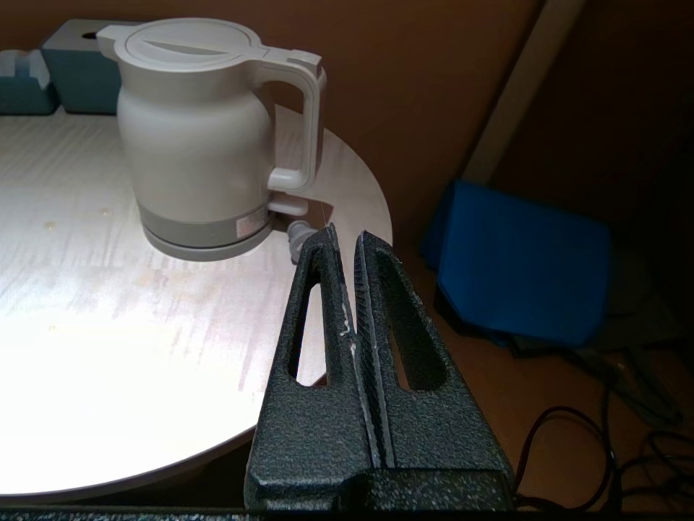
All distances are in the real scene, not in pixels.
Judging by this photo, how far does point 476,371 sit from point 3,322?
61.6 cm

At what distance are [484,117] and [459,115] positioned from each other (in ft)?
0.15

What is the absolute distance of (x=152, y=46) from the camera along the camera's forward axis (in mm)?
347

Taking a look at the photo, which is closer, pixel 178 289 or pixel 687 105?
pixel 178 289

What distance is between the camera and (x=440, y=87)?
78.1cm

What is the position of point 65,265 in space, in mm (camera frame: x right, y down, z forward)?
(-268, 4, 423)

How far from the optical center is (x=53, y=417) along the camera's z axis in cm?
32.4

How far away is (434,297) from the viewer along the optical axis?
0.83 meters

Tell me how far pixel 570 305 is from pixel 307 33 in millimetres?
587

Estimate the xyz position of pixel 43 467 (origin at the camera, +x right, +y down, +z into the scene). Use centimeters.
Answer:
(-20.7, 14.0, 30.0)

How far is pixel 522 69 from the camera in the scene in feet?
2.46

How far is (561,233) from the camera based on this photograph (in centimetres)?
79.8

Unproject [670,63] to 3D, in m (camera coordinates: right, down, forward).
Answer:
(0.465, -0.284, 0.703)

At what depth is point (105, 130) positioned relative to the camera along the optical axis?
1.853 feet

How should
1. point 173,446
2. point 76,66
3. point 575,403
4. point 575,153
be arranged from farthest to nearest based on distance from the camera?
1. point 575,153
2. point 575,403
3. point 76,66
4. point 173,446

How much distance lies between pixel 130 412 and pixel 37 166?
0.35 meters

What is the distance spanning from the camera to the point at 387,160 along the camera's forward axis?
877 millimetres

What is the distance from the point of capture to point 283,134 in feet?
1.93

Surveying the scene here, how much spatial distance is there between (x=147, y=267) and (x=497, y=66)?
0.63 metres

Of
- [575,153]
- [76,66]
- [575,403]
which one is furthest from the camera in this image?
[575,153]

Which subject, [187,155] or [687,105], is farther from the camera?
[687,105]

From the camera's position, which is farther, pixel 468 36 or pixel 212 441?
pixel 468 36

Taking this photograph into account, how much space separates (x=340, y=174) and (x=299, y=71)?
0.20 meters
